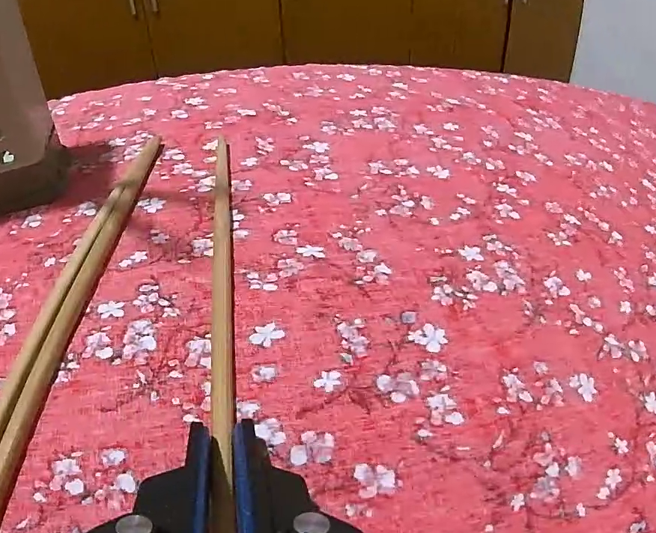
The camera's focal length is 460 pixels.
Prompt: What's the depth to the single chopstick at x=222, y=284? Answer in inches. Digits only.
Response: 6.4

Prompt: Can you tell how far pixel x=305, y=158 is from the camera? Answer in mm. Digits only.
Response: 233

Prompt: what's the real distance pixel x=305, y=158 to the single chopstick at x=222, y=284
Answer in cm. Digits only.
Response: 9.8

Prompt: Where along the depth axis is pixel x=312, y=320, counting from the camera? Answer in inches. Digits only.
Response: 6.2

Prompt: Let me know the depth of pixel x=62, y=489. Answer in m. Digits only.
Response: 0.105

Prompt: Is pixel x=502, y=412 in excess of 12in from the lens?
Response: No.

